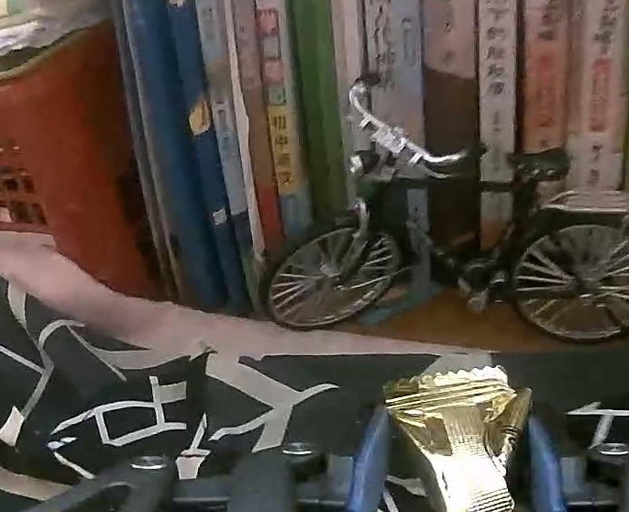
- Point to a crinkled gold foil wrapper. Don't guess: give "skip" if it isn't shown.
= (478, 465)
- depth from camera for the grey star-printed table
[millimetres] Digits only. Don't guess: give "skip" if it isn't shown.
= skip
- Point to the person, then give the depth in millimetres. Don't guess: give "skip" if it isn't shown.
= skip
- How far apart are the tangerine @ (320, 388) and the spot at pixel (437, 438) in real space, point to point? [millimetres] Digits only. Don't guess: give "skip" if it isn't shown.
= skip
